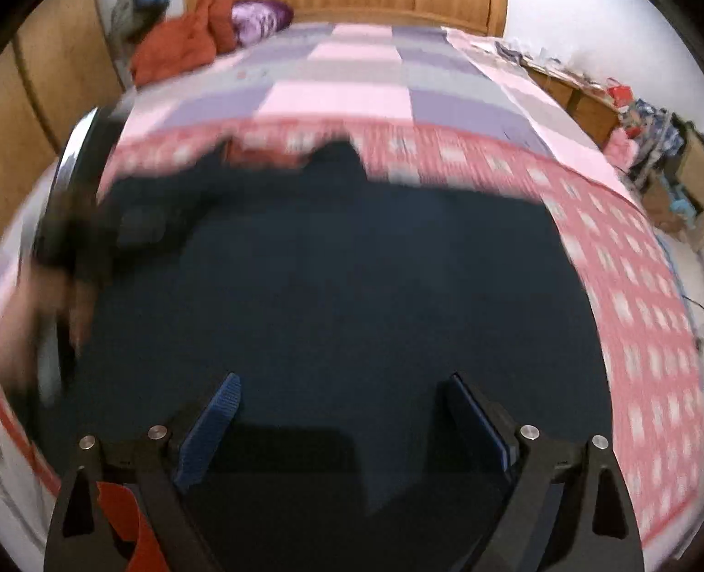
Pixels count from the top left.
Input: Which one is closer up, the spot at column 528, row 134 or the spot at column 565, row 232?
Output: the spot at column 565, row 232
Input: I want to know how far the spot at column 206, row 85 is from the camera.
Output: 62.3 centimeters
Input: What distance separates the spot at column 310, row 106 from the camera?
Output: 47.4 centimeters
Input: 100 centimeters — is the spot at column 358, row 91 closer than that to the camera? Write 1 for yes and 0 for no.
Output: 1
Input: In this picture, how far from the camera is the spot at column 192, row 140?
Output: 42.8 centimeters
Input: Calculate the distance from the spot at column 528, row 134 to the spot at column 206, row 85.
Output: 91.1 centimeters
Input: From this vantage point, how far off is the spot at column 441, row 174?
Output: 36.0 centimeters
